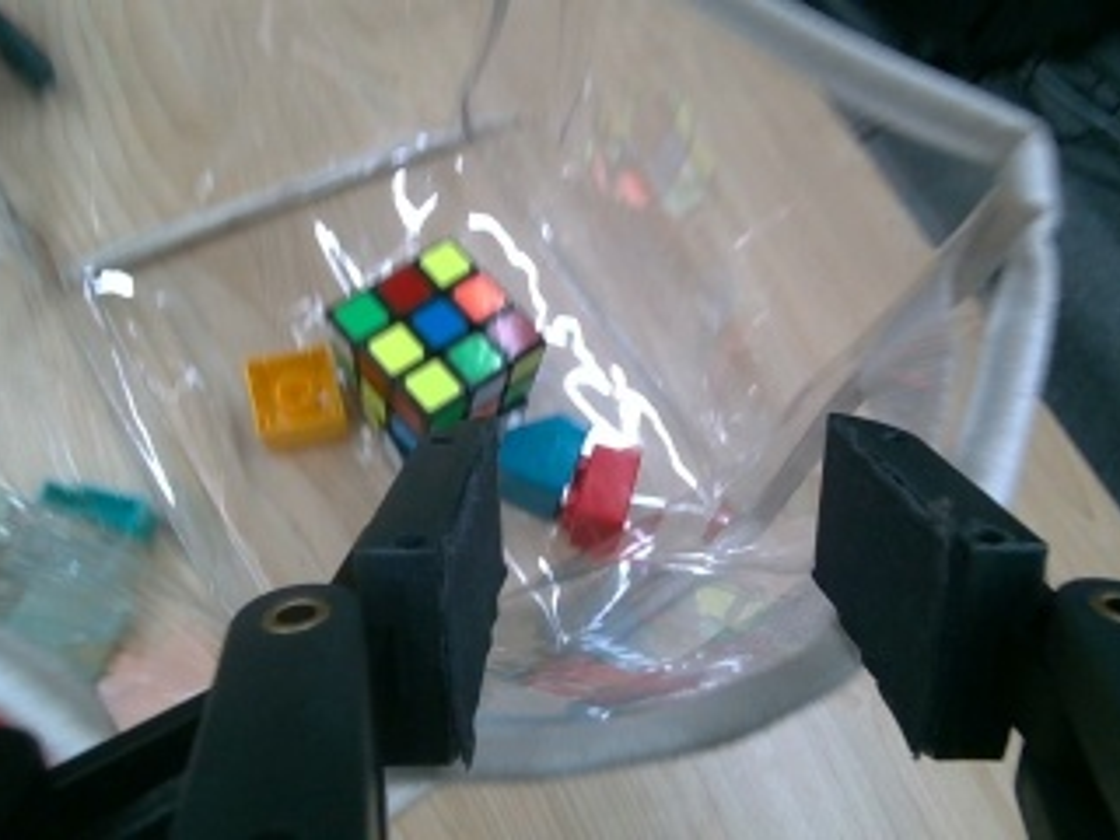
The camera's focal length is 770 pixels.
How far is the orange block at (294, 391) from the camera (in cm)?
29.6
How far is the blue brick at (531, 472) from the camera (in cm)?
29.6
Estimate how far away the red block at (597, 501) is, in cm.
30.2
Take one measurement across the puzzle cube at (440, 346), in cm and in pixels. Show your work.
Actual size ≈ 6.8 cm
Opposite edges: (357, 397), (509, 304)
Size in the image = sqrt((509 - 357)^2 + (397 - 304)^2) = 178 px
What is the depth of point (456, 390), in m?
0.258
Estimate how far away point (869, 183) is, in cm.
43.3
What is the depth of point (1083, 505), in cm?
36.9
